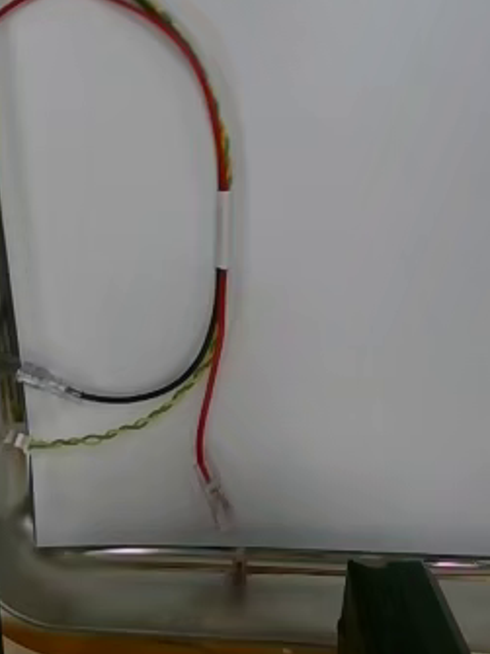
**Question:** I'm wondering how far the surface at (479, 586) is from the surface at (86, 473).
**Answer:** 123 millimeters or so.

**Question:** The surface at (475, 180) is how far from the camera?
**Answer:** It's roughly 214 millimeters from the lens.

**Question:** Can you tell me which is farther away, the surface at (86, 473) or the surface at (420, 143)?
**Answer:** That would be the surface at (86, 473).

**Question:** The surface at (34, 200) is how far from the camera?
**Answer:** Looks like 236 millimeters.

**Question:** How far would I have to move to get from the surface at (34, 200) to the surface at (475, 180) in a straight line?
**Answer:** It comes to 131 millimeters.

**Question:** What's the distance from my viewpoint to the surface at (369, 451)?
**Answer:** The surface at (369, 451) sits about 242 millimeters away.

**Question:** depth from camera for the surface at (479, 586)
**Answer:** Around 242 millimeters.

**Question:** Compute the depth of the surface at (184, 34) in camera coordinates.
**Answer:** Maybe 213 millimeters.

